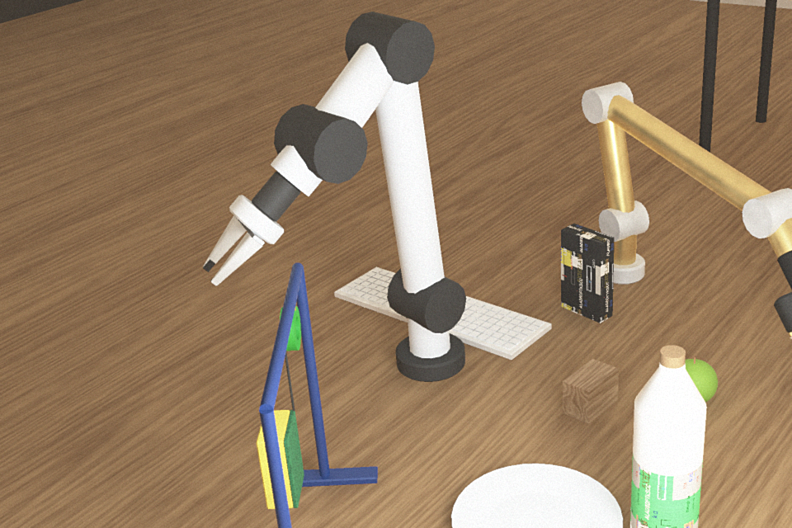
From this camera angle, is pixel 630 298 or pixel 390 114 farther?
pixel 630 298

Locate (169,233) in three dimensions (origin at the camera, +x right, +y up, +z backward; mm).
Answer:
(-534, 71, -2477)

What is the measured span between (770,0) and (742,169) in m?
0.475

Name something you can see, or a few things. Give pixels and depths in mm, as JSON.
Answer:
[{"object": "block", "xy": [590, 390], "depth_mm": 1666}, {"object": "bottle", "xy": [667, 447], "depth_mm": 1304}]

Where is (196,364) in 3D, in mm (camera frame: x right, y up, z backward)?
(-368, -185, -1944)

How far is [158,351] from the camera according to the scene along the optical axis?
1.997m

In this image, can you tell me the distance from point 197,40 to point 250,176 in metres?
1.527

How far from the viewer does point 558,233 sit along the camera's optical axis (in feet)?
7.626

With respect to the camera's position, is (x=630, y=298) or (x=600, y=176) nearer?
(x=630, y=298)

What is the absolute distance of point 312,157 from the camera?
1461 mm

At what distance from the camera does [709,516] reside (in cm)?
147.8

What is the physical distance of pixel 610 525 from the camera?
1.454m

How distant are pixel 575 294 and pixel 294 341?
768 millimetres

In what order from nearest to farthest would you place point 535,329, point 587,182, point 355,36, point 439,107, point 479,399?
1. point 355,36
2. point 479,399
3. point 535,329
4. point 587,182
5. point 439,107

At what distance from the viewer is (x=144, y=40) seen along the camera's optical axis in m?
4.149

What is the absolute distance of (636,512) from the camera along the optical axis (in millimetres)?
1385

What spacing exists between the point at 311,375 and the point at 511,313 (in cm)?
58.5

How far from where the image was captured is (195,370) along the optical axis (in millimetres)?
1924
